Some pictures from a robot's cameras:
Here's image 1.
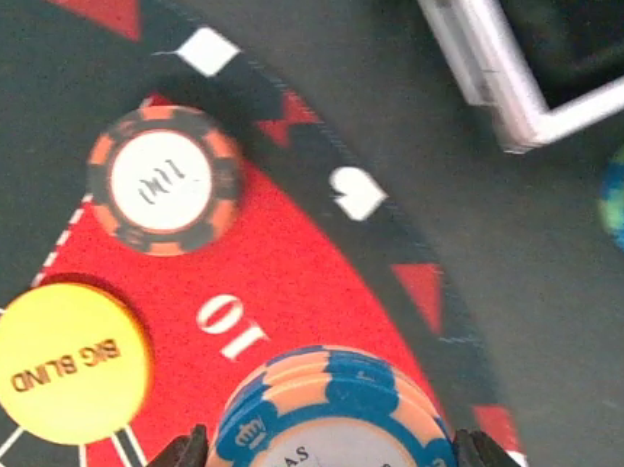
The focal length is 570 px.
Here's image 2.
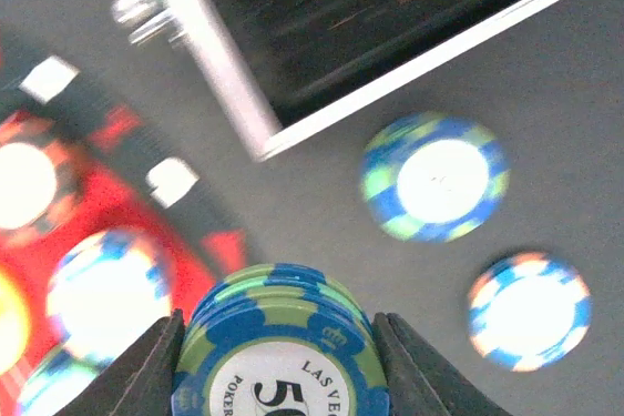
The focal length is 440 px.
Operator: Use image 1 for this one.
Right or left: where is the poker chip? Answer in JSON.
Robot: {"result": "left"}
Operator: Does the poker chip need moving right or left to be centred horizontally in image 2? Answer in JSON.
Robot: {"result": "left"}
